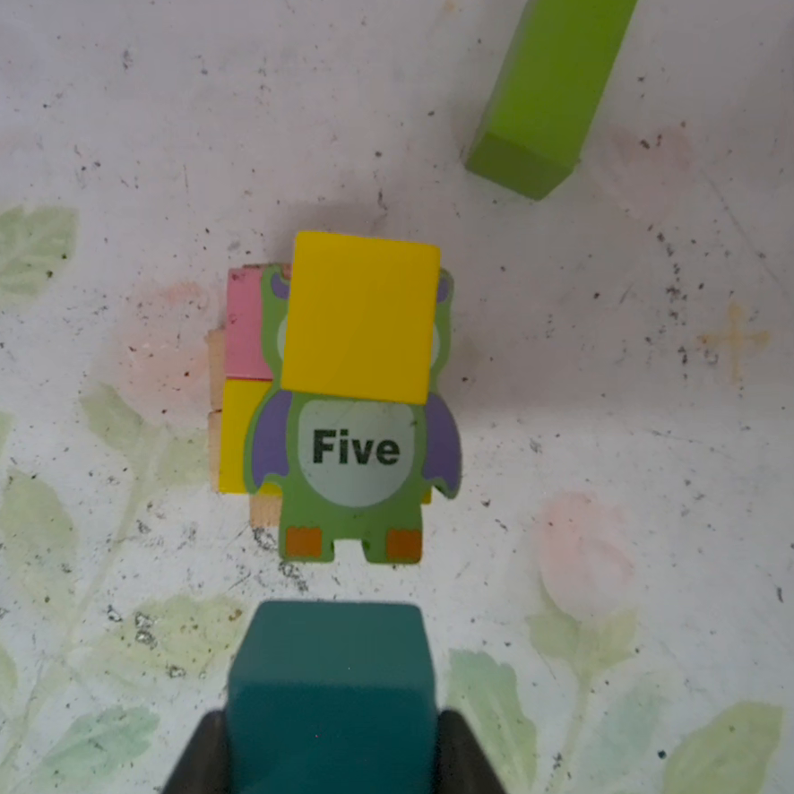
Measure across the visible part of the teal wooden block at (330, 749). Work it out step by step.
Real span: about 2.8 cm
Edge pixels: (230, 746), (434, 754)
Span in the image = sqrt((434 - 230)^2 + (754 - 746)^2) = 204 px
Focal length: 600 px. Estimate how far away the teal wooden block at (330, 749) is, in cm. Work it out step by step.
Depth = focal length * real span / span in the image = 600 * 2.8 / 204 = 8.2 cm
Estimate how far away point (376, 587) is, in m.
0.213
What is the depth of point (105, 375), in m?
0.211
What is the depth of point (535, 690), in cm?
21.5
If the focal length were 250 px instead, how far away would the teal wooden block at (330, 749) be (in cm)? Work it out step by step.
Depth = focal length * real span / span in the image = 250 * 2.8 / 204 = 3.4 cm
